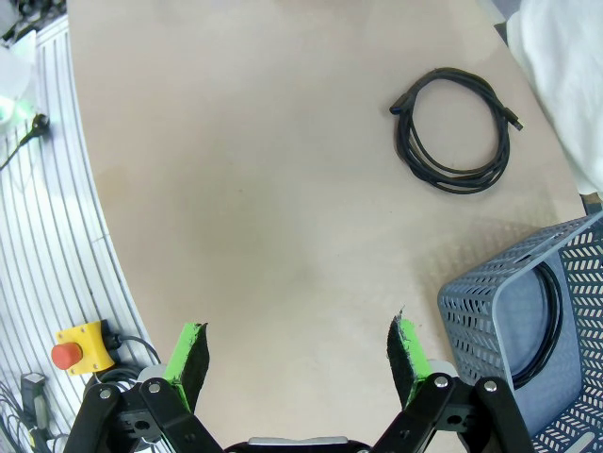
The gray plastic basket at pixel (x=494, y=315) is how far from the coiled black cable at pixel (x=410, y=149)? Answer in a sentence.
The real-world distance between the coiled black cable at pixel (x=410, y=149) and the gray plastic basket at pixel (x=494, y=315) is approximately 8.0 inches.
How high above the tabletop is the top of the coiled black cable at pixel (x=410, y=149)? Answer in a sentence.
Measured up from the tabletop, the highest point of the coiled black cable at pixel (x=410, y=149) is at 1.1 inches.
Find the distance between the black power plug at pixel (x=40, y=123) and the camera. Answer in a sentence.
From where the picture was taken, the black power plug at pixel (x=40, y=123) is about 17.9 inches away.
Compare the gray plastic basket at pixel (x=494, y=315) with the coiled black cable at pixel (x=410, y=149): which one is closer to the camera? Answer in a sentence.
Comparing the gray plastic basket at pixel (x=494, y=315) and the coiled black cable at pixel (x=410, y=149), the smaller distance from the camera belongs to the gray plastic basket.
